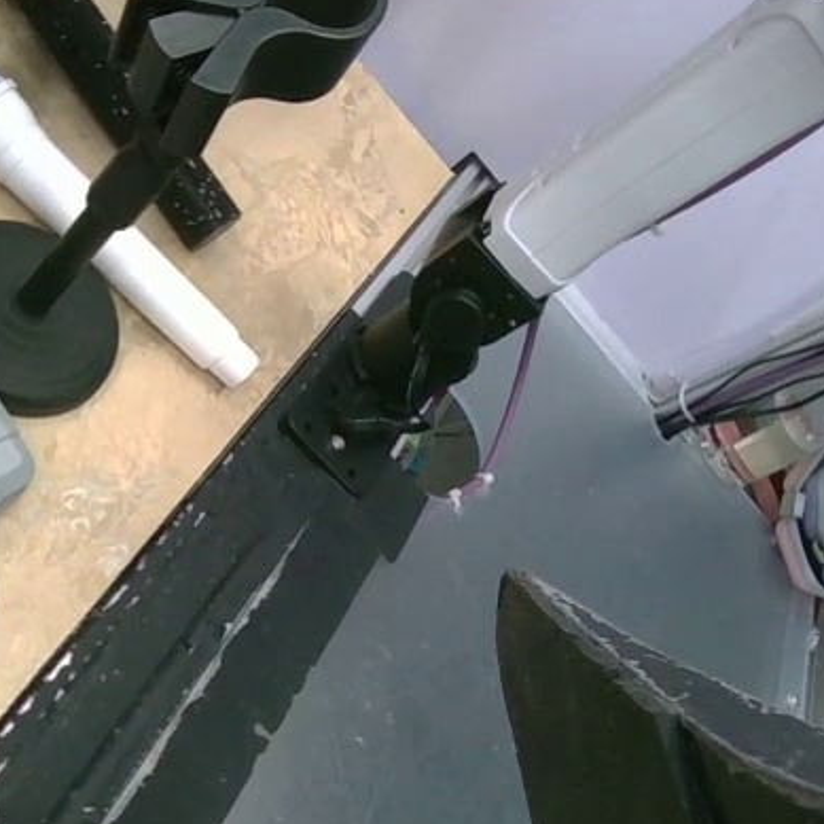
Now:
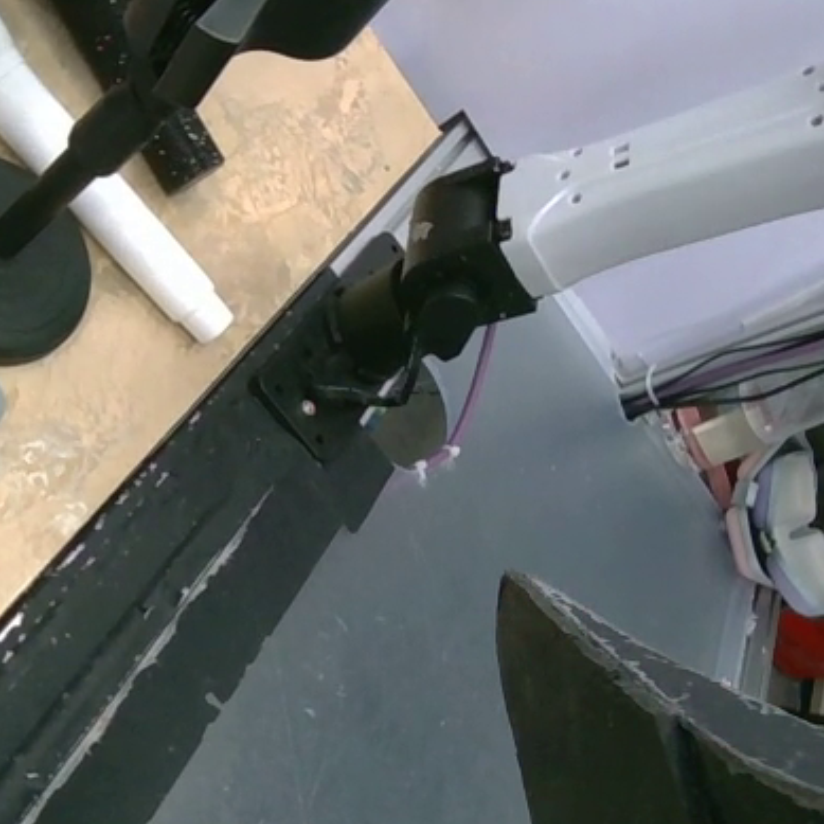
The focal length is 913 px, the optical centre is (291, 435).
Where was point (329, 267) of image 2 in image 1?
[351, 309]
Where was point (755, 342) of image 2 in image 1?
[785, 350]
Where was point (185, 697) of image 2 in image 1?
[234, 729]
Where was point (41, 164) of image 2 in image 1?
[64, 226]
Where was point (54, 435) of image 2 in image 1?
[93, 482]
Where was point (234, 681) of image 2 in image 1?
[281, 711]
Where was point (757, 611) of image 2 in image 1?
[819, 625]
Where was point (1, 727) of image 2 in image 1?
[56, 763]
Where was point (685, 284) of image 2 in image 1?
[709, 300]
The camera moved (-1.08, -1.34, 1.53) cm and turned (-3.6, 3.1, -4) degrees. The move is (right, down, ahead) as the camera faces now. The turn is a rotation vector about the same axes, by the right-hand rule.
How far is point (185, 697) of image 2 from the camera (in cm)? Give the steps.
Match in image 1: (234, 729)
Lens distortion: small
With the camera's turn undone = (234, 729) rotated by (3.6, -3.1, 4) degrees = (167, 662)
Shift in y = 662 - 697 = -35 px
Pixels from centre = 662 - 435 = 227 px
Depth = (focal length * move down - pixels from centre * move ahead) / shift = (913 * (-1.34) - 227 * 1.53) / (-35) = (-1223.42 - 347.31) / (-35) = -1570.73 / (-35) = 44.9 cm
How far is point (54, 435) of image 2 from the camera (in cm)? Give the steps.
Match in image 1: (93, 482)
Lens distortion: small
With the camera's turn undone = (93, 482) rotated by (3.6, -3.1, 4) degrees = (40, 409)
Shift in y = 409 - 435 = -26 px
Pixels from centre = 409 - 435 = -26 px
Depth = (focal length * move down - pixels from centre * move ahead) / shift = (913 * (-1.34) - (-26) * 1.53) / (-26) = (-1223.42 - (-39.78)) / (-26) = -1183.64 / (-26) = 45.5 cm
